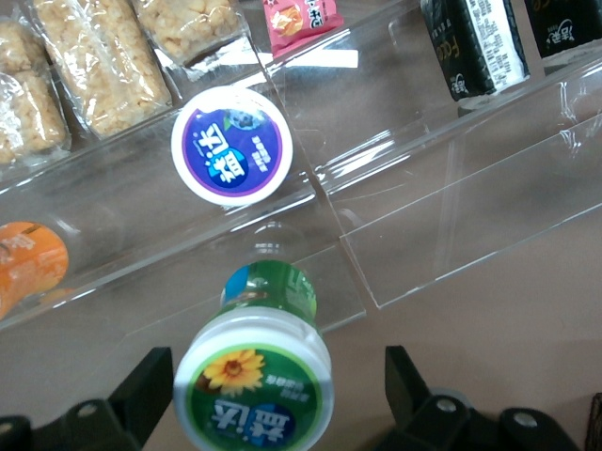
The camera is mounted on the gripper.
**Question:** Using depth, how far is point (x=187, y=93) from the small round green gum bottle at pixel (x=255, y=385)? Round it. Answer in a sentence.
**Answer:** Measured point to point, point (x=187, y=93) and the small round green gum bottle at pixel (x=255, y=385) are 11 inches apart.

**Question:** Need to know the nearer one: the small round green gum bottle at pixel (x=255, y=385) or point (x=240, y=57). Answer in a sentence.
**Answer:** Of the small round green gum bottle at pixel (x=255, y=385) and point (x=240, y=57), the shallower in depth is the small round green gum bottle at pixel (x=255, y=385).

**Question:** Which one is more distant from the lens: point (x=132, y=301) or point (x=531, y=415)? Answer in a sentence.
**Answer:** Of the pair point (x=132, y=301) and point (x=531, y=415), the one farther out is point (x=132, y=301).

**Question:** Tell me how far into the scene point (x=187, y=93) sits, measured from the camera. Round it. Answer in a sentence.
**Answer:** In camera coordinates, point (x=187, y=93) has a depth of 12 inches.

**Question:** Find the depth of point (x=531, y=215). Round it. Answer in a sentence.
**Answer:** From the viewpoint of this photo, point (x=531, y=215) is 14 inches away.

